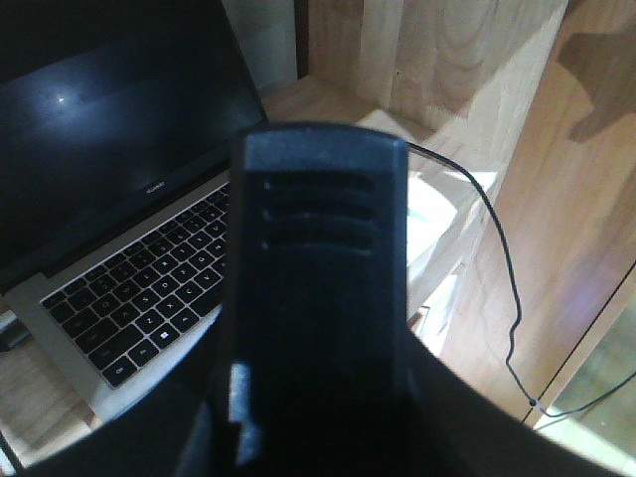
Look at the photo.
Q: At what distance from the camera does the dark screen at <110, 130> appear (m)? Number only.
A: 0.438
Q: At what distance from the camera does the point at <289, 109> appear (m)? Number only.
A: 0.633
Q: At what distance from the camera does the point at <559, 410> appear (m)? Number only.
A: 1.136
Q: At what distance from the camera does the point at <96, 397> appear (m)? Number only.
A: 0.344
